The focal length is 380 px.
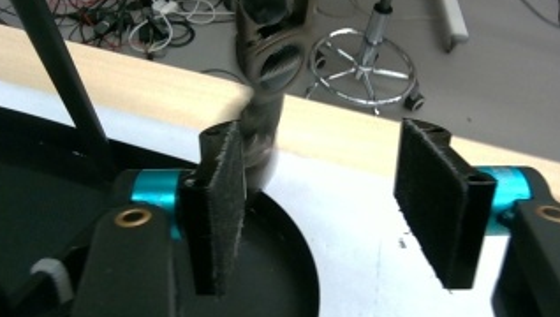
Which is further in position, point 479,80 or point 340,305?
point 479,80

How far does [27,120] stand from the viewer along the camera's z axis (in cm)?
24.6

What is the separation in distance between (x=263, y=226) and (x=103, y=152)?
0.103 meters

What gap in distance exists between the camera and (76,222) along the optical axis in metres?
0.231

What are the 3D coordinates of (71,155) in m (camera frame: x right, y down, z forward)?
(-0.137, -0.002, 0.255)

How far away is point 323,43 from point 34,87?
43.70 inches

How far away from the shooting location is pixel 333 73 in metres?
1.243

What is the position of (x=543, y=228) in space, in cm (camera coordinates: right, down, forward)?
(4.7, 1.3, 6.7)

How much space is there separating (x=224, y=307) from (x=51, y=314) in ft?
0.524

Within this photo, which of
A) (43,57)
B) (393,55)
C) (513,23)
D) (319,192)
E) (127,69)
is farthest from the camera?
(513,23)

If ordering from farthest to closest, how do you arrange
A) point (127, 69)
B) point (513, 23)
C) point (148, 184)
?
point (513, 23) → point (127, 69) → point (148, 184)

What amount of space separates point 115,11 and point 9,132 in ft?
3.997

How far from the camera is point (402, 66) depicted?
1335mm

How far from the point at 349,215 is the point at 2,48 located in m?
0.303

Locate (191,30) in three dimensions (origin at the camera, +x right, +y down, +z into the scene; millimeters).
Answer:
(-306, -442, 1349)

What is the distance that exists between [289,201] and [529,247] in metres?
0.196

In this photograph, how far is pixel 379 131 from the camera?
321mm

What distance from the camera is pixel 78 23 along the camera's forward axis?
128.1cm

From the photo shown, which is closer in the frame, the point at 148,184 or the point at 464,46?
the point at 148,184

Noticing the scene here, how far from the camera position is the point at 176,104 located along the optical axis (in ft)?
1.018

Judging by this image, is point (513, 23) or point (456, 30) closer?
point (456, 30)

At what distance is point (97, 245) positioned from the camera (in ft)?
0.217

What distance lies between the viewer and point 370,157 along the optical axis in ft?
0.983
